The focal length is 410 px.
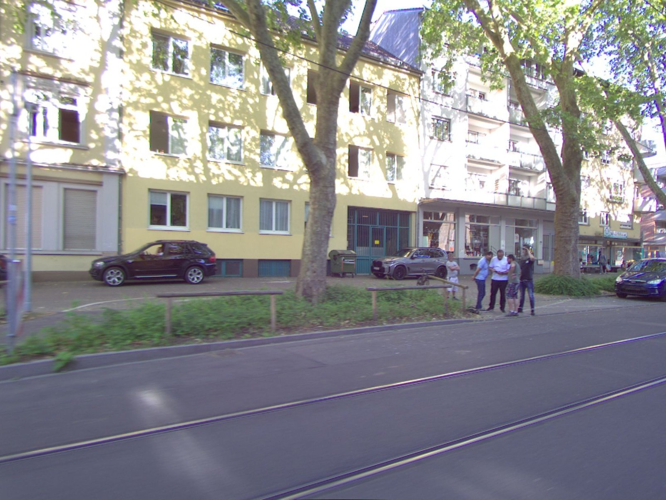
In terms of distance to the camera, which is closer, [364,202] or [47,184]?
[47,184]

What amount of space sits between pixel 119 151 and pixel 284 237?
847 cm

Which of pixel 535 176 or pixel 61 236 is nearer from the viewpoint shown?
pixel 61 236

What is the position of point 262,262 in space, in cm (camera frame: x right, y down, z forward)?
(-369, 61, 2154)

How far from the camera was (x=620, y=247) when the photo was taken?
134ft

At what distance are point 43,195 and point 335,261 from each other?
13.3 meters

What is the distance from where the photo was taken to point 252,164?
21041 mm

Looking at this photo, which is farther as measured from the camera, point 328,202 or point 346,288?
point 346,288

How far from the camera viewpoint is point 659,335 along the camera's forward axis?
7.69 m

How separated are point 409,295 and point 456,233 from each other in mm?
16291

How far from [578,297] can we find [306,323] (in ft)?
37.4

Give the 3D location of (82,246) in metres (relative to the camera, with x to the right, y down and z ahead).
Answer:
(-10.75, -0.13, 17.84)

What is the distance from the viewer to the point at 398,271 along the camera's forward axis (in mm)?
21787

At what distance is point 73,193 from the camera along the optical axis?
696 inches

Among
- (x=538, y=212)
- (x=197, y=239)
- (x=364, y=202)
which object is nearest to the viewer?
(x=197, y=239)

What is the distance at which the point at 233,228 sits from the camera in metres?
20.9

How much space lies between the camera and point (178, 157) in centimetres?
1938

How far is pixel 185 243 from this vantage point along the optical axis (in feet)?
60.6

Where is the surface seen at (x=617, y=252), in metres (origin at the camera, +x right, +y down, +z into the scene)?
(26.69, 0.25, 37.91)

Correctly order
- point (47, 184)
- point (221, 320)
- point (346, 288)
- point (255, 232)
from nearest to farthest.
point (221, 320)
point (346, 288)
point (47, 184)
point (255, 232)

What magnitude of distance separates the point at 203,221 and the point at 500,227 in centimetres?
2129

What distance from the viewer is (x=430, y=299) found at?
11392 millimetres

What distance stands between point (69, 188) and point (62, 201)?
623mm
